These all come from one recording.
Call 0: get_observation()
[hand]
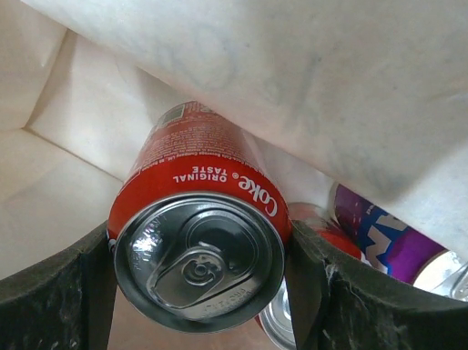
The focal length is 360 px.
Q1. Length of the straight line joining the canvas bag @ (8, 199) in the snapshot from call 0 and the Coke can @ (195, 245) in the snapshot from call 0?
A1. About 5.2in.

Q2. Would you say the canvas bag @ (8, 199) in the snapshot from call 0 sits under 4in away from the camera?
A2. No.

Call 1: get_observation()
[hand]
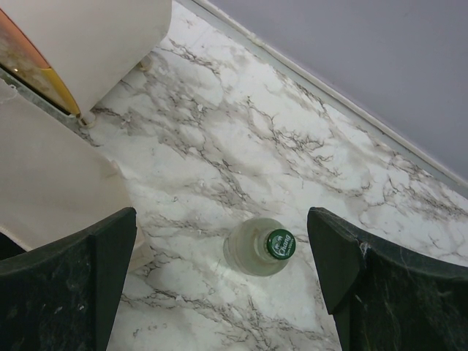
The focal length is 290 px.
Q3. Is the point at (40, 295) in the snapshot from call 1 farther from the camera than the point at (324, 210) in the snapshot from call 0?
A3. No.

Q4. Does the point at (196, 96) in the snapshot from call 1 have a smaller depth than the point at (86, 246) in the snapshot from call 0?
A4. No.

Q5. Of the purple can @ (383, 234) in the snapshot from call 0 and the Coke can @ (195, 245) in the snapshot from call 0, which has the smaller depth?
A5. The Coke can.

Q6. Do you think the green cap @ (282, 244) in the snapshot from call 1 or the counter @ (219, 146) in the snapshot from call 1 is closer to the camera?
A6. The green cap.

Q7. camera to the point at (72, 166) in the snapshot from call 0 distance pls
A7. About 9.6in.

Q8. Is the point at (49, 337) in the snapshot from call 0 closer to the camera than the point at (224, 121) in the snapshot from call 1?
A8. Yes.

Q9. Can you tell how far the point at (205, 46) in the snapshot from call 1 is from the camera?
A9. About 19.3in.

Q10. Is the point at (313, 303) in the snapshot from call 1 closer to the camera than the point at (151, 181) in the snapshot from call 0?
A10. No.

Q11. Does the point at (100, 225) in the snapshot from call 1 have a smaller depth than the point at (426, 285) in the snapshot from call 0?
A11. Yes.

